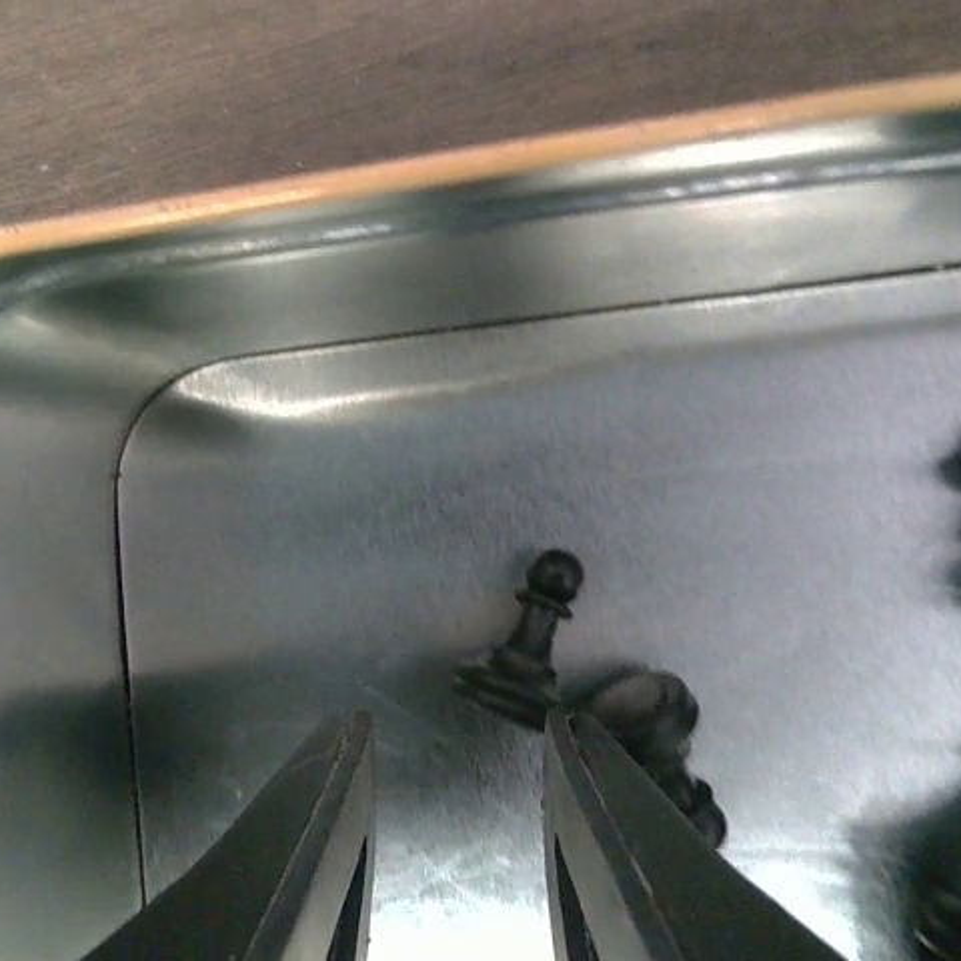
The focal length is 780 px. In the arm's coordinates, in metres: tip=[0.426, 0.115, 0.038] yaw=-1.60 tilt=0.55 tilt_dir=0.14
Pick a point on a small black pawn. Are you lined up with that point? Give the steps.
Small black pawn: pixel (509, 679)
Where the gripper would land: (469, 731)
Offset right in the image ≈ 0.006 m
Offset up in the image ≈ 0.008 m
Image right, in the arm's axes = (cos(yaw), sin(yaw)) = (cos(-1.60), sin(-1.60)) = (-0.029, -1.000)
Image up, in the arm's axes = (-sin(yaw), cos(yaw)) = (1.000, -0.029)
Move = offset right × image right + offset up × image up = 0.006 × (-0.029, -1.000) + 0.008 × (1.000, -0.029) = (0.008, -0.006) m
New position = tip + move = (0.426, 0.115) + (0.008, -0.006) = (0.434, 0.109) m
Length of the move = √(0.008² + (-0.006)²) = 0.010 m
Lined up (within 0.02 m)? 0.010 < 0.02, so yes
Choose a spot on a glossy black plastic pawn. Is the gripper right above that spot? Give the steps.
Glossy black plastic pawn: pixel (645, 709)
Where the gripper would land: (469, 731)
Offset right in the image ≈ 0.024 m
Offset up in the image ≈ 0.005 m
Image right, in the arm's axes = (cos(yaw), sin(yaw)) = (cos(-1.60), sin(-1.60)) = (-0.029, -1.000)
Image up, in the arm's axes = (-sin(yaw), cos(yaw)) = (1.000, -0.029)
Move = offset right × image right + offset up × image up = 0.024 × (-0.029, -1.000) + 0.005 × (1.000, -0.029) = (0.004, -0.024) m
New position = tip + move = (0.426, 0.115) + (0.004, -0.024) = (0.430, 0.091) m
Length of the move = √(0.004² + (-0.024)²) = 0.024 m
Lined up (within 0.02 m)? 0.024 ≥ 0.02, so no
